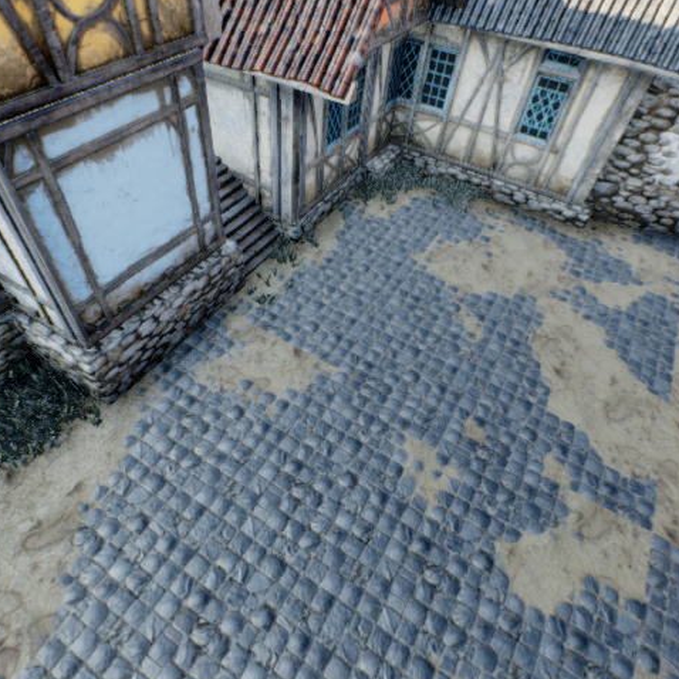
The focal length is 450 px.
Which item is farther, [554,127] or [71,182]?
[554,127]

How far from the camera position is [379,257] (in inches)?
384

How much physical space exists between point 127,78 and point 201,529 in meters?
5.45

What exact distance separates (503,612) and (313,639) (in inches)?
91.0

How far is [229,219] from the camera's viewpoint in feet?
29.8

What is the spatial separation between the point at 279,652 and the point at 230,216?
7388mm

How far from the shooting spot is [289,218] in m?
9.50

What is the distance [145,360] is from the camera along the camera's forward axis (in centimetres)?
708

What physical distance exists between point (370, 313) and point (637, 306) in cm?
549

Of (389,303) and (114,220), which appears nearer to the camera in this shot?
(114,220)

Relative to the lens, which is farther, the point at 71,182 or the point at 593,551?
the point at 593,551

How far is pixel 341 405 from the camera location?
721 centimetres

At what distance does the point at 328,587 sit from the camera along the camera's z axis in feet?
18.0

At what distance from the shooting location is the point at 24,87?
14.1ft

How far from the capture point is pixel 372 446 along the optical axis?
6786mm

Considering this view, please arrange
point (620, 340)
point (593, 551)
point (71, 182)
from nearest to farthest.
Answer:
point (71, 182) → point (593, 551) → point (620, 340)

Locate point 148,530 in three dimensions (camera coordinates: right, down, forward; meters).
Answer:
(-2.46, 2.46, 5.69)

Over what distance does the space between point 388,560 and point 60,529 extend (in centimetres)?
420

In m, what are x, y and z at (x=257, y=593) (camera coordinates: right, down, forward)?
(-0.99, 3.05, 5.35)

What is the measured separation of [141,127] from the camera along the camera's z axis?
18.0 ft

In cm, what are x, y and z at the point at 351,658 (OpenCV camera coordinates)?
(13, 358, 502)

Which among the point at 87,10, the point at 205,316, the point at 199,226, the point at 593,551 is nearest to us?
the point at 87,10

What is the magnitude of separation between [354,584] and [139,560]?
8.72 ft
